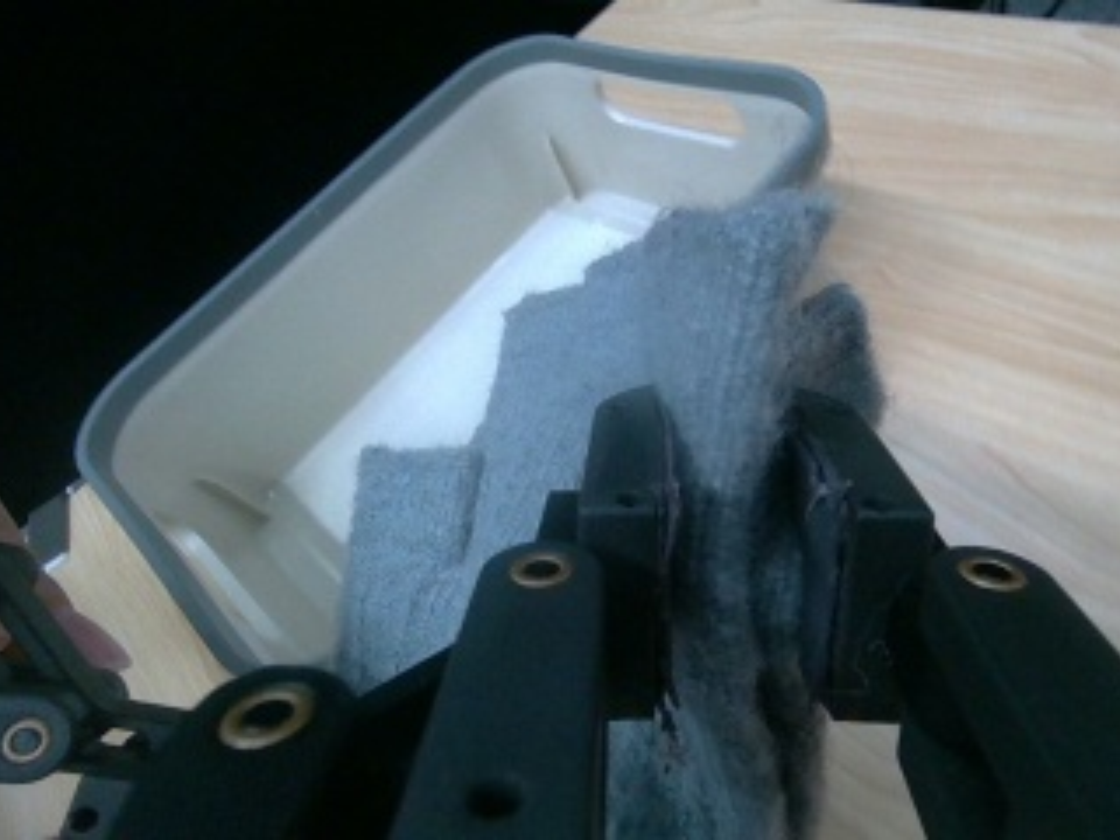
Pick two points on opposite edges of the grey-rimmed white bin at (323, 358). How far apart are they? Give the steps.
Physical size ~ 26.4 cm
Edges: (162, 578), (686, 58)
Apparent size = sqrt((686 - 162)**2 + (578 - 58)**2) = 738 px
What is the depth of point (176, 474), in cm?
31.4
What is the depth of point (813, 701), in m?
0.084
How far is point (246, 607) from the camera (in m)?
0.277
